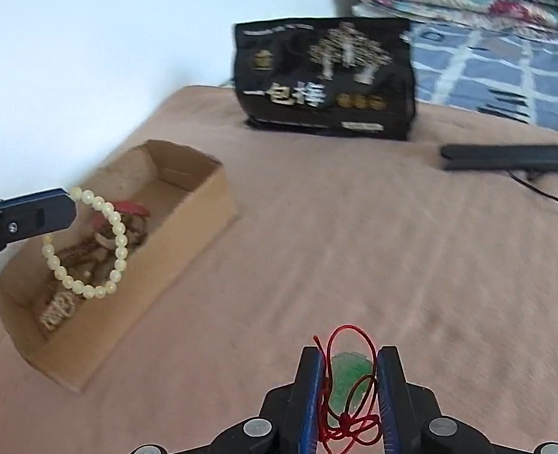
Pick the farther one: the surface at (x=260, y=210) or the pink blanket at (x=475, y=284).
surface at (x=260, y=210)
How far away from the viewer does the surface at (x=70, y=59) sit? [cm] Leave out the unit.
47.6
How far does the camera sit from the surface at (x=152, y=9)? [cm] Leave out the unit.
56.2
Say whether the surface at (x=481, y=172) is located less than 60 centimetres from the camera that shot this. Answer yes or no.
yes
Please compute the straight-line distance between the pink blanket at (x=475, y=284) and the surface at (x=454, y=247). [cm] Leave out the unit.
4.2
